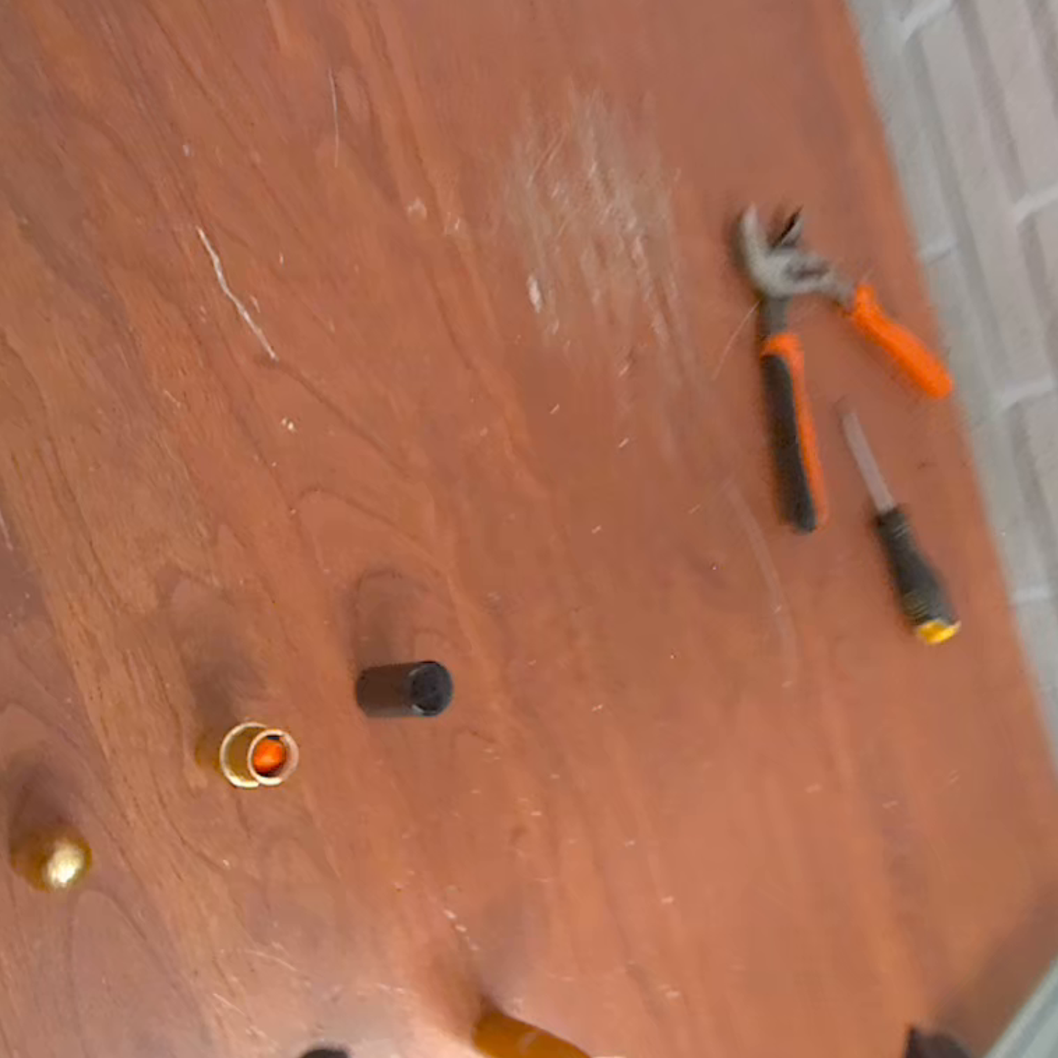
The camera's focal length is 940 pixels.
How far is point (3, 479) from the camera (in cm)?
31.6
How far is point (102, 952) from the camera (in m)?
0.317
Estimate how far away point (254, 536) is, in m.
0.364
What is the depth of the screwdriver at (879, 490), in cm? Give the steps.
True size ≈ 15.6 cm
Edges: (846, 407), (940, 643)
Size in pixels = √((940 - 846)² + (643 - 407)²) = 254 px
Distance from the camera = focal length × true size / size in pixels = 940 × 15.6 / 254 = 57.7 cm
